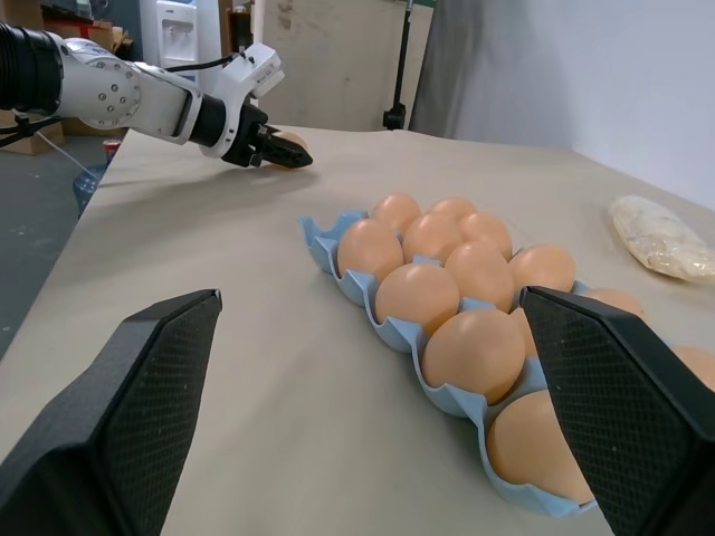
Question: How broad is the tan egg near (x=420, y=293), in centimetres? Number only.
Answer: 4.3

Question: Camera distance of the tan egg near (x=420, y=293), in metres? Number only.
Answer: 0.228

